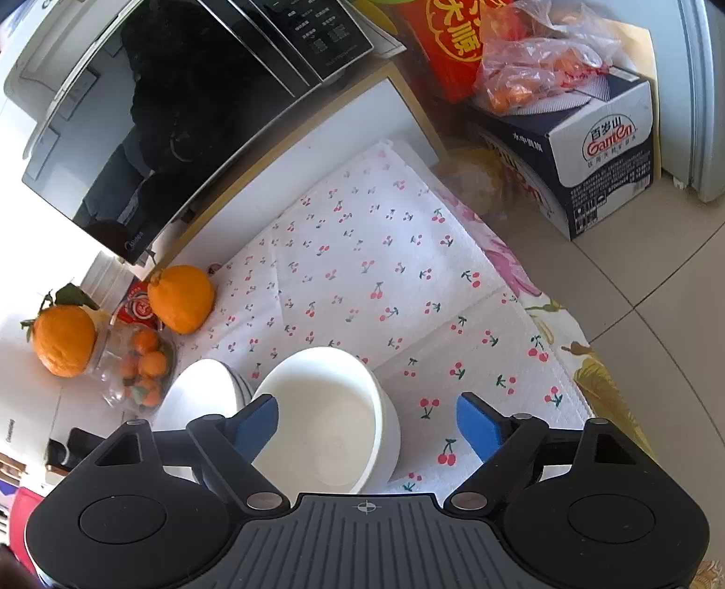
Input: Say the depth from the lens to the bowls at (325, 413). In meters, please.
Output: The estimated depth of the bowls at (325, 413) from the camera is 0.214 meters.
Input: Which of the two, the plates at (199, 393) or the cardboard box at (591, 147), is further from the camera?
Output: As for the plates at (199, 393) and the cardboard box at (591, 147), the farther away is the cardboard box.
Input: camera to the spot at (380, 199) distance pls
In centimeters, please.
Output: Along the camera's viewing axis, the spot at (380, 199) is 37.6 centimeters out.
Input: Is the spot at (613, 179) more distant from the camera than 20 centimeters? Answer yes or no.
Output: yes
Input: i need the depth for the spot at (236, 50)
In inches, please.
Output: The estimated depth of the spot at (236, 50) from the camera is 12.3 inches.
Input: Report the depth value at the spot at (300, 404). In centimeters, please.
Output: The z-distance from the camera to the spot at (300, 404) is 21.5 centimeters.
